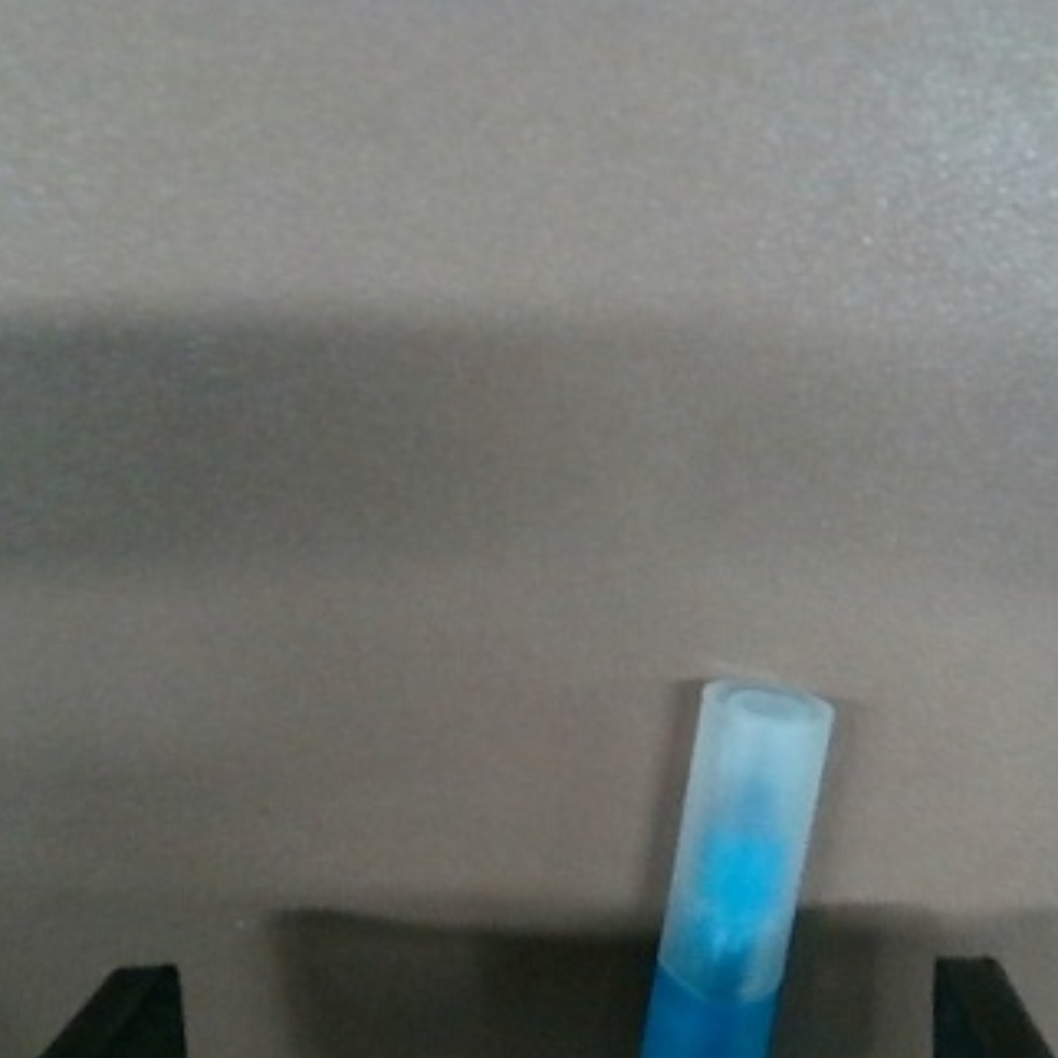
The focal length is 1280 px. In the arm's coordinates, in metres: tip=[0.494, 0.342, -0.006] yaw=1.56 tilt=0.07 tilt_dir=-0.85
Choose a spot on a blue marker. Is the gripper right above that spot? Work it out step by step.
Blue marker: at (724, 1039)
Where the gripper would land: (561, 983)
Gap right in the picture ≈ 0.020 m
Gap up in the picture ≈ -0.001 m
Picture right, in the arm's axes = (cos(yaw), sin(yaw)) = (cos(1.56), sin(1.56)) = (0.011, 1.000)
Picture up, in the arm's axes = (-sin(yaw), cos(yaw)) = (-1.000, 0.011)
Move = gap right · picture right + gap up · picture up = 0.020 · (0.011, 1.000) + (-0.001) · (-1.000, 0.011) = (0.001, 0.020) m
Goal = tip + move = (0.494, 0.342) + (0.001, 0.020) = (0.495, 0.362) m
Distance to move = √(0.001² + 0.020²) = 0.02002 m
Lined up (within 0.02 m)? 0.02002 ≥ 0.02, so no
